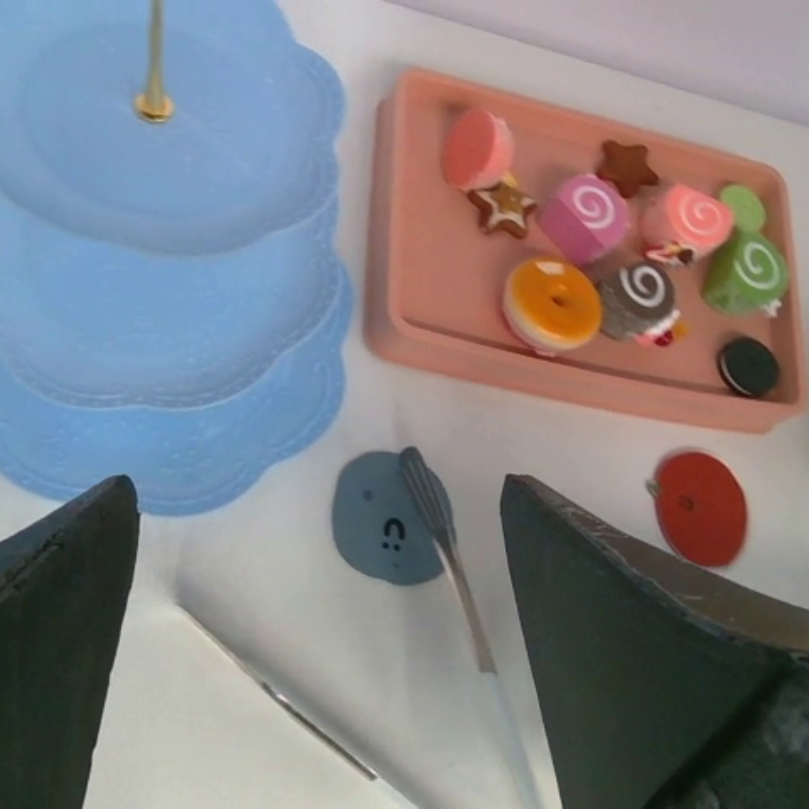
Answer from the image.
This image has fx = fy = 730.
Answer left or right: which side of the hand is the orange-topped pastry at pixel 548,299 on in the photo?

Right

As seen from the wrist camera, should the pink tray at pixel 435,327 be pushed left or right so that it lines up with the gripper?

Left

